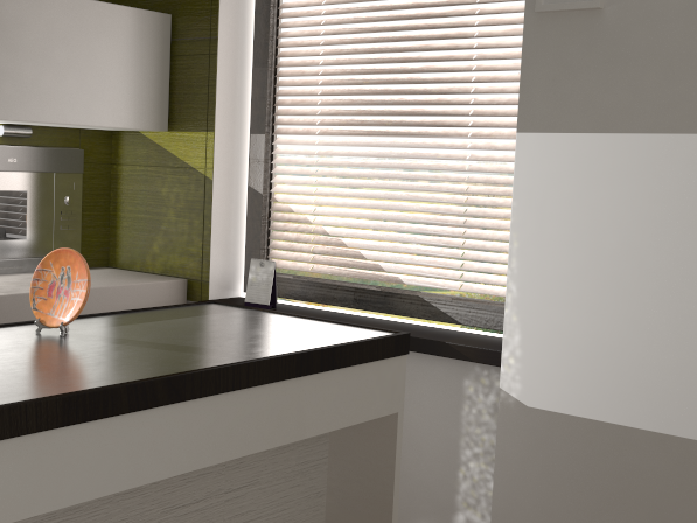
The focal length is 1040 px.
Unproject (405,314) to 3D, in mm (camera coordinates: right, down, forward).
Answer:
(188, 177, 3480)

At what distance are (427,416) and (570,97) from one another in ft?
3.53

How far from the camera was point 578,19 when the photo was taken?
9.20ft

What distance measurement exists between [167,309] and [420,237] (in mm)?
1065

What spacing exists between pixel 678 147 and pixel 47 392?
1713 mm

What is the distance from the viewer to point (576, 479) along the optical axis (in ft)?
9.41

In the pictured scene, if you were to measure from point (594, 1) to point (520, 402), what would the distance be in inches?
43.2

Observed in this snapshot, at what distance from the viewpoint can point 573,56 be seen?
2817 millimetres

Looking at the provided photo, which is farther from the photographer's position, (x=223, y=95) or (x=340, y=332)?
(x=223, y=95)

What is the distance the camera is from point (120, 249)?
4060mm

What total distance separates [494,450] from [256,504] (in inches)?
37.1

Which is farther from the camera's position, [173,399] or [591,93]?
[591,93]

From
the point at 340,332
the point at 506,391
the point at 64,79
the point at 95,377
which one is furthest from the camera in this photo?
the point at 64,79

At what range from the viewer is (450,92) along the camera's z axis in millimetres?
3377

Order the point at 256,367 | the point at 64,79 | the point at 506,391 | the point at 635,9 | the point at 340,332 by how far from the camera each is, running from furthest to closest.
the point at 64,79 → the point at 506,391 → the point at 635,9 → the point at 340,332 → the point at 256,367

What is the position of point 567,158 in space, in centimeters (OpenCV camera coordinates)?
(59, -28, 284)

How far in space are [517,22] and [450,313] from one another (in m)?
0.93

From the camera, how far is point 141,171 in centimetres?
397

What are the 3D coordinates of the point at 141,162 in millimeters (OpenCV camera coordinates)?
(-801, -383, 3964)

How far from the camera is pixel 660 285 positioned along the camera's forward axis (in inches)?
107

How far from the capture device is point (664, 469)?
107 inches

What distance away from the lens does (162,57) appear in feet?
12.5

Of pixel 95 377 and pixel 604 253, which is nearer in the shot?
pixel 95 377
